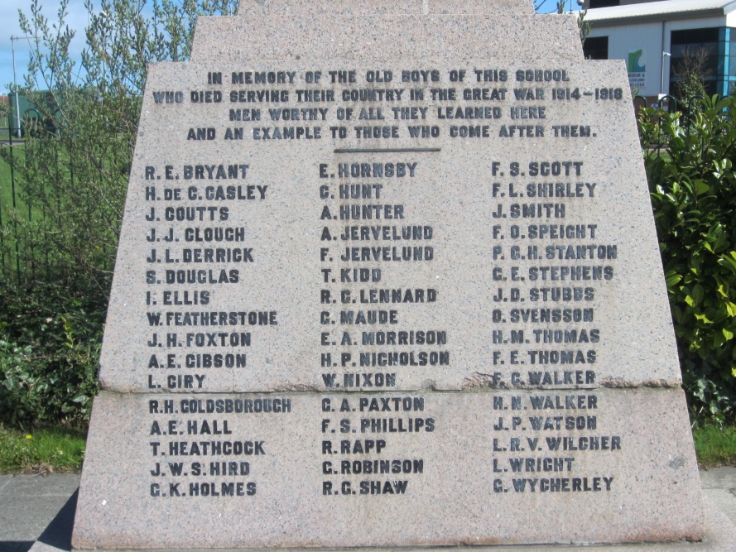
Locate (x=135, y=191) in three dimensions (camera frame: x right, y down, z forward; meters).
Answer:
(-0.94, -0.34, 3.33)

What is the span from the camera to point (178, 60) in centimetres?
628

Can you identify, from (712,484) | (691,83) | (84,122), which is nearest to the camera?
(712,484)

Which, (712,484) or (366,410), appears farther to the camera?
(712,484)

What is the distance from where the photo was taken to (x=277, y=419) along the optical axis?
132 inches

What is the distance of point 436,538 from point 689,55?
3767 centimetres

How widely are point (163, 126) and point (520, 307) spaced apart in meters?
1.63

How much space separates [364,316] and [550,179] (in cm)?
95

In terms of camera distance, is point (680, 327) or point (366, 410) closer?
point (366, 410)

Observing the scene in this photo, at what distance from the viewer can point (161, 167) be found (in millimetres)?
3334

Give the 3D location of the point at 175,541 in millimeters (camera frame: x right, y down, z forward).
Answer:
(-778, 1076, 3328)

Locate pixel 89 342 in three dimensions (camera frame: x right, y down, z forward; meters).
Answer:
(-2.13, 0.51, 6.29)

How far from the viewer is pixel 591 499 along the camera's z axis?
334 centimetres

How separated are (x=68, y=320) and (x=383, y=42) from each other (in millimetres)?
3991

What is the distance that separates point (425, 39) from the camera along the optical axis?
3.43m

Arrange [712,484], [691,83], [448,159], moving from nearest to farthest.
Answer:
[448,159]
[712,484]
[691,83]

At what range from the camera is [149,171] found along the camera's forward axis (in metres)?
3.33

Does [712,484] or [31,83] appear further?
[31,83]

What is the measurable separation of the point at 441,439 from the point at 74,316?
4.03 meters

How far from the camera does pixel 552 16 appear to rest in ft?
11.2

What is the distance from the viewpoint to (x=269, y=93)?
131 inches

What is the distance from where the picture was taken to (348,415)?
3354 mm

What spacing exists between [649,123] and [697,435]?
2354 millimetres
